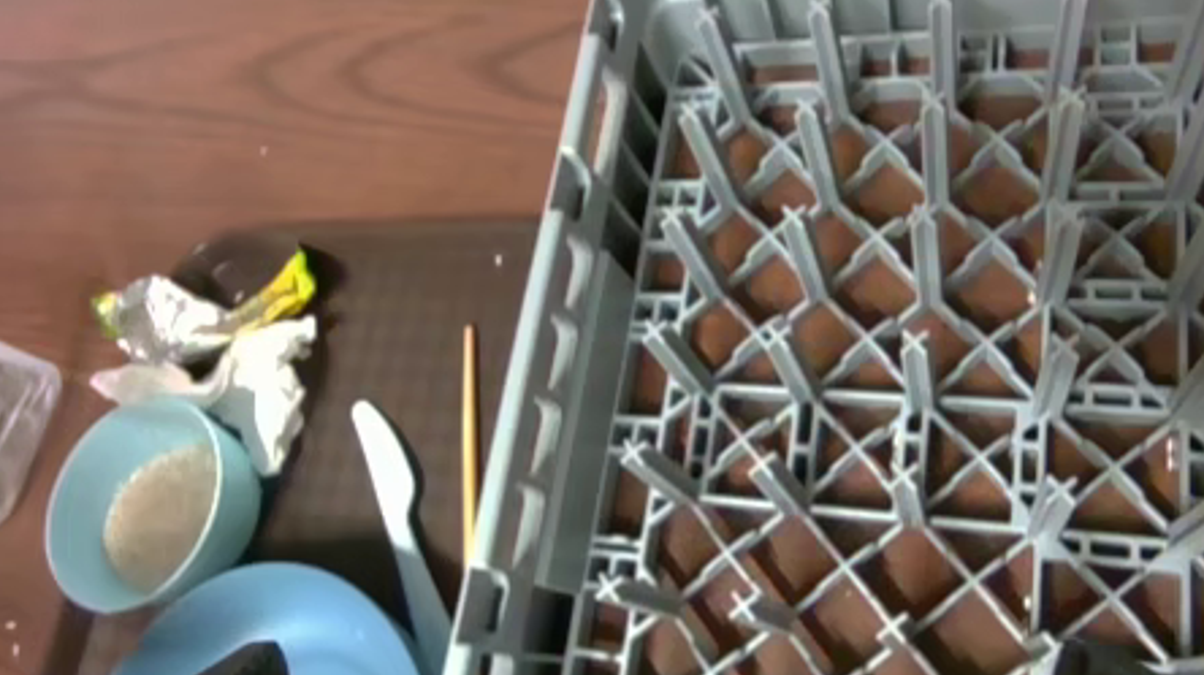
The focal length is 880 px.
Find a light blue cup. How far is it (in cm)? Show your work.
Location: (153, 426)
Edge pixels: (49, 558), (242, 447)
Size in pixels = √((242 − 49)² + (558 − 447)²) = 223 px
Actual size ≈ 12.5 cm
Distance = focal length × actual size / size in pixels = 880 × 12.5 / 223 = 49.3 cm
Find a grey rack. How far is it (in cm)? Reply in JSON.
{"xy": [888, 220], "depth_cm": 44.2}
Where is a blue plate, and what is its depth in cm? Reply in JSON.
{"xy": [272, 600], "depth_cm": 44.4}
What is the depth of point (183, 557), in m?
0.491
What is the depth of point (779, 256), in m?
0.450
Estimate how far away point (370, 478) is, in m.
0.488
